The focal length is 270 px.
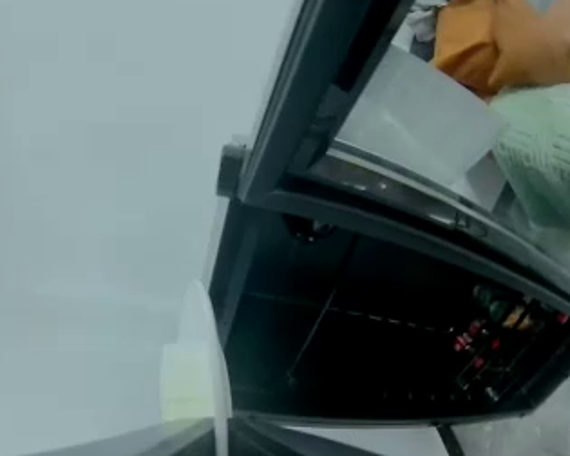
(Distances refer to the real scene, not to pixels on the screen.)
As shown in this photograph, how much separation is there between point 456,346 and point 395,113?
0.763 meters

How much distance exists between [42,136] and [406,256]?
3.179 ft

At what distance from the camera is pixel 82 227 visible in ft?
2.206

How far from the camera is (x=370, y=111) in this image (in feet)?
0.528

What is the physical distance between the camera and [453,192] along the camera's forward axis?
8.37 inches

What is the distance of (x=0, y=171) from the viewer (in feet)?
1.824

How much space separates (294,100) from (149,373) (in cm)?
84.9

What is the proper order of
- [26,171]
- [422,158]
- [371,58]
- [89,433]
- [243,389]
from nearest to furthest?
[371,58] → [422,158] → [243,389] → [89,433] → [26,171]

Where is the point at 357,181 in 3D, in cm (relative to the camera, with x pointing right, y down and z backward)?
(4.7, -3.0, -18.2)

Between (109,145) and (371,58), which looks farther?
(109,145)

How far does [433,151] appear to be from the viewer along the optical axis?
0.607 ft

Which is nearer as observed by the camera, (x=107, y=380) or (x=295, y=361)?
(x=295, y=361)

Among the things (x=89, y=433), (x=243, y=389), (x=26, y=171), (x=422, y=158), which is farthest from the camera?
(x=26, y=171)

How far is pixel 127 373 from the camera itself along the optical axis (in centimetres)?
65.2

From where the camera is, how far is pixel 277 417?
359 millimetres

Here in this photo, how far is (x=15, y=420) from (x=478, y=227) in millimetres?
995

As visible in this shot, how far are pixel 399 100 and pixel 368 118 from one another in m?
0.020

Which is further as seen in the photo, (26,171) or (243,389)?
(26,171)

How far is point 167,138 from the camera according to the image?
25.60 inches

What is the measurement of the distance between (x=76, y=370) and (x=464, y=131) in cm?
97.0

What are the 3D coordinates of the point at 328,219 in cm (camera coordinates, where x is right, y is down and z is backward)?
(2.9, -0.6, -18.5)

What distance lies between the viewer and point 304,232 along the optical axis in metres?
0.315

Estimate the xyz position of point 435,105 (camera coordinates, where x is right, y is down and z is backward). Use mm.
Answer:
(90, -74, -158)
